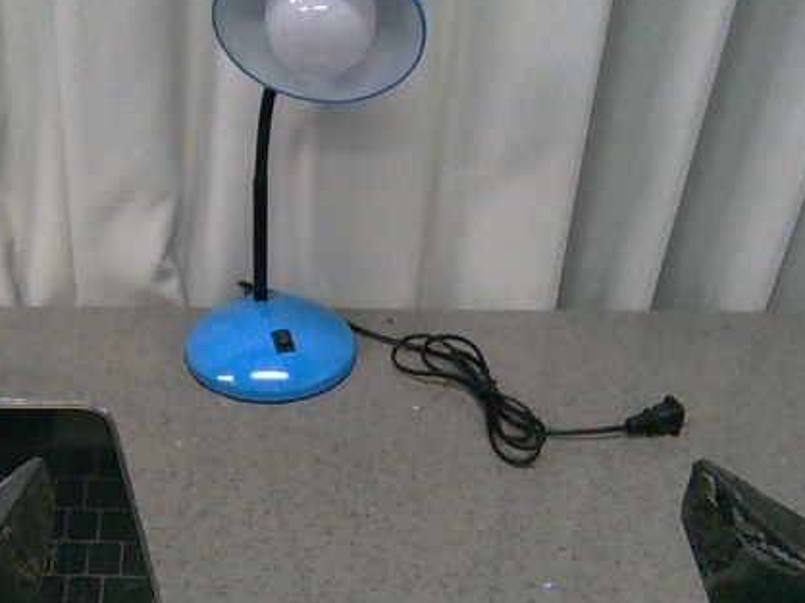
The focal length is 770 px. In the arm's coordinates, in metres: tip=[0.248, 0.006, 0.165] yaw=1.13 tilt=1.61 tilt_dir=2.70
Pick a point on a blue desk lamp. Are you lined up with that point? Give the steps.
Blue desk lamp: at (316, 8)
Spot straight below the gripper: below the picture
Gap right in the picture: about 0.003 m
Gap up in the picture: about 0.333 m
Picture right, in the arm's axes = (cos(yaw), sin(yaw)) = (cos(1.13), sin(1.13)) = (0.427, 0.904)
Picture up, in the arm's axes = (-sin(yaw), cos(yaw)) = (-0.904, 0.427)
Move = gap right * picture right + gap up * picture up = 0.003 * (0.427, 0.904) + 0.333 * (-0.904, 0.427) = (-0.300, 0.145) m
Target = tip + move = (0.248, 0.006) + (-0.300, 0.145) = (-0.052, 0.151) m
Distance to move = sqrt((-0.300)^2 + 0.145^2) = 0.333 m
Lined up (within 0.02 m)? 0.333 >= 0.02, so no
